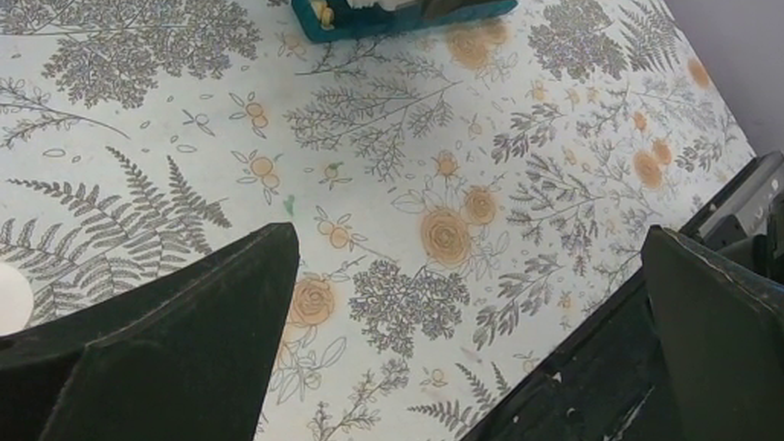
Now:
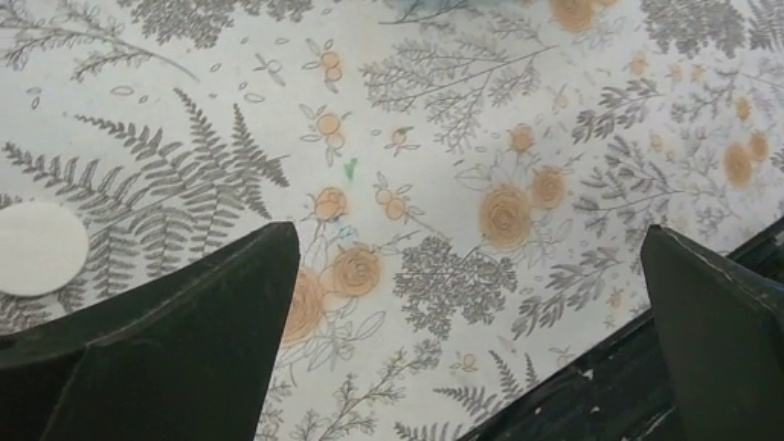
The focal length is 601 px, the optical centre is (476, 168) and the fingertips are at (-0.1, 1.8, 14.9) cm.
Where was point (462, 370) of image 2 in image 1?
[433, 385]
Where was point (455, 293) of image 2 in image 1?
[411, 311]
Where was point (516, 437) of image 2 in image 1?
out of view
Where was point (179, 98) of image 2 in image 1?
[112, 155]
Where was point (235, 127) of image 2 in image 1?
[171, 177]
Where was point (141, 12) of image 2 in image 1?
[65, 82]
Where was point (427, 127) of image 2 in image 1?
[356, 161]
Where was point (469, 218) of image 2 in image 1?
[411, 240]
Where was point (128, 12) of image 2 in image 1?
[53, 82]
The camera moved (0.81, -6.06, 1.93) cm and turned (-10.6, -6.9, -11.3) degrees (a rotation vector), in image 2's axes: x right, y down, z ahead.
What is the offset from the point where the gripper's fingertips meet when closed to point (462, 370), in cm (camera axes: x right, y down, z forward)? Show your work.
Same point in image 1: (433, 385)
Lens distortion: small
With the camera's turn undone = (433, 385) rotated by (10.6, 6.9, 11.3) degrees = (477, 261)
Disparity in y = 261 − 370 = -109 px
Pixels from centre = 261 − 168 = 93 px
Depth = (focal length × move down − pixels from centre × move ahead) ÷ disparity = (601 × (-6.06) − 93 × 1.93) ÷ (-109) = (-3642.06 − 179.49) ÷ (-109) = -3821.55 ÷ (-109) = 35.1 cm
Right of the camera = (x − centre x) × depth ÷ focal length = (462 − 476) × 35.1 ÷ 601 = -0.8 cm
Down from the camera = (y − centre y) × depth ÷ focal length = (370 − 168) × 35.1 ÷ 601 = 11.8 cm
Offset = (right, down, depth) − fingertips = (-0.8, 11.8, 35.1) − (-0.1, 1.8, 14.9) = (-0.7, 10.0, 20.2) cm
Would the fingertips close on that exact spot? no
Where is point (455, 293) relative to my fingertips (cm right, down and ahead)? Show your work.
Same point in image 1: (411, 311)
Lens distortion: small
With the camera's turn undone = (411, 311) rotated by (10.6, 6.9, 11.3) degrees = (469, 189)
Disparity in y = 189 − 293 = -104 px
Pixels from centre = 189 − 168 = 21 px
Depth = (focal length × move down − pixels from centre × move ahead) ÷ disparity = (601 × (-6.06) − 21 × 1.93) ÷ (-104) = (-3642.06 − 40.53) ÷ (-104) = -3682.59 ÷ (-104) = 35.4 cm
Right of the camera = (x − centre x) × depth ÷ focal length = (455 − 476) × 35.4 ÷ 601 = -1.2 cm
Down from the camera = (y − centre y) × depth ÷ focal length = (293 − 168) × 35.4 ÷ 601 = 7.4 cm
Offset = (right, down, depth) − fingertips = (-1.2, 7.4, 35.4) − (-0.1, 1.8, 14.9) = (-1.1, 5.6, 20.5) cm
Would the fingertips close on that exact spot? no
